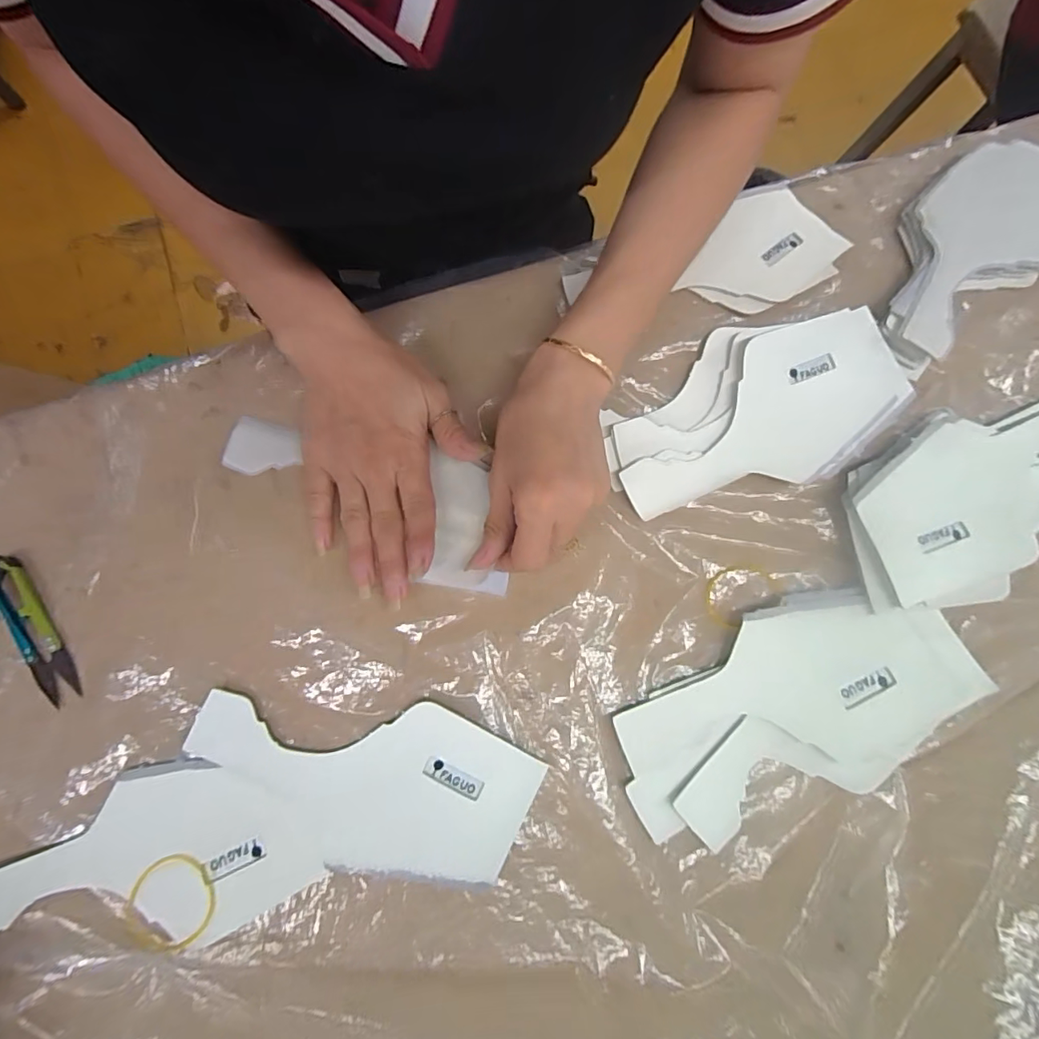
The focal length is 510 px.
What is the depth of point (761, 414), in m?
0.326
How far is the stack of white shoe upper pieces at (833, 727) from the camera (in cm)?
29.7
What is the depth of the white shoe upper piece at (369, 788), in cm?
28.6
